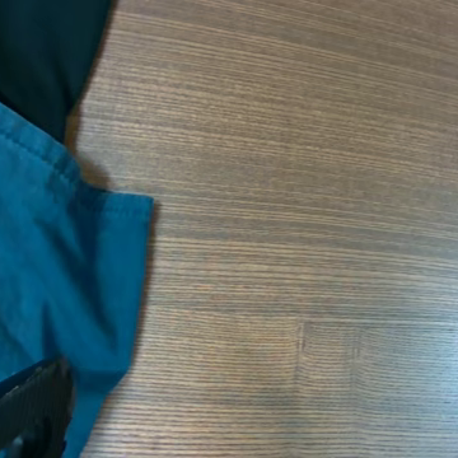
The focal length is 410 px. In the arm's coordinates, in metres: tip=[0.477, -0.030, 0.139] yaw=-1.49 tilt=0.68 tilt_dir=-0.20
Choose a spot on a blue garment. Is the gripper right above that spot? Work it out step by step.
Blue garment: at (9, 247)
Spot straight below the gripper: (216, 334)
Offset right in the image ≈ -0.110 m
Offset up in the image ≈ 0.044 m
Image right, in the arm's axes = (cos(yaw), sin(yaw)) = (cos(-1.49), sin(-1.49)) = (0.081, -0.997)
Image up, in the arm's axes = (-sin(yaw), cos(yaw)) = (0.997, 0.081)
Move = offset right × image right + offset up × image up = -0.110 × (0.081, -0.997) + 0.044 × (0.997, 0.081) = (0.035, 0.113) m
New position = tip + move = (0.477, -0.030) + (0.035, 0.113) = (0.512, 0.083) m
Distance to move = √(0.035² + 0.113²) = 0.118 m
Lined up (within 0.02 m)? 0.118 ≥ 0.02, so no
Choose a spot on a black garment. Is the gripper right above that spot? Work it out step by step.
Black garment: at (23, 43)
Spot straight below the gripper: (216, 334)
Offset right in the image ≈ -0.117 m
Offset up in the image ≈ 0.160 m
Image right, in the arm's axes = (cos(yaw), sin(yaw)) = (cos(-1.49), sin(-1.49)) = (0.081, -0.997)
Image up, in the arm's axes = (-sin(yaw), cos(yaw)) = (0.997, 0.081)
Move = offset right × image right + offset up × image up = -0.117 × (0.081, -0.997) + 0.160 × (0.997, 0.081) = (0.150, 0.130) m
New position = tip + move = (0.477, -0.030) + (0.150, 0.130) = (0.627, 0.100) m
Distance to move = √(0.150² + 0.130²) = 0.198 m
Lined up (within 0.02 m)? 0.198 ≥ 0.02, so no
